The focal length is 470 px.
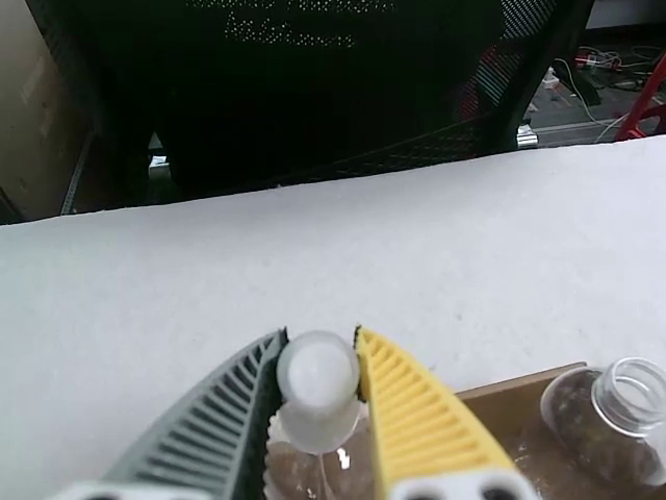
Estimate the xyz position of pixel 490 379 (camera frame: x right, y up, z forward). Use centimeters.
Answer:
(8.6, -7.0, 25.7)

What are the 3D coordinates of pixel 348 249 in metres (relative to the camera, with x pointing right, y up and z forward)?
(0.010, 0.002, 0.319)

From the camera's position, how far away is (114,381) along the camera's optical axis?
0.254 metres

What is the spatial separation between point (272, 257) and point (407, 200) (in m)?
0.113

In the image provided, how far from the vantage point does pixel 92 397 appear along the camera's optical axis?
248 millimetres

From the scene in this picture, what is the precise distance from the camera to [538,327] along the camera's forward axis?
28.1 centimetres

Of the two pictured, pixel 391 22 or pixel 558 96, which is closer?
pixel 391 22

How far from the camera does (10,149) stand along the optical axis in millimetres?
1084

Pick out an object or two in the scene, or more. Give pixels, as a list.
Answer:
- bottle [313,463]

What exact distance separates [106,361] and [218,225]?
117 millimetres

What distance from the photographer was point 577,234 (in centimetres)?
33.2

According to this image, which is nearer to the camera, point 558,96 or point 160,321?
point 160,321

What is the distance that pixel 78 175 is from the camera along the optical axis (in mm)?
1360

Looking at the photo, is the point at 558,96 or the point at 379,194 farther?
the point at 558,96

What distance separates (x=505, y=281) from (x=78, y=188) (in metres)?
1.354

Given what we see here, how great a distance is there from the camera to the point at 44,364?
0.856ft

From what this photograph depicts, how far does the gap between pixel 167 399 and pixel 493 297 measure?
200 mm

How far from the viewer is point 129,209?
34.7cm
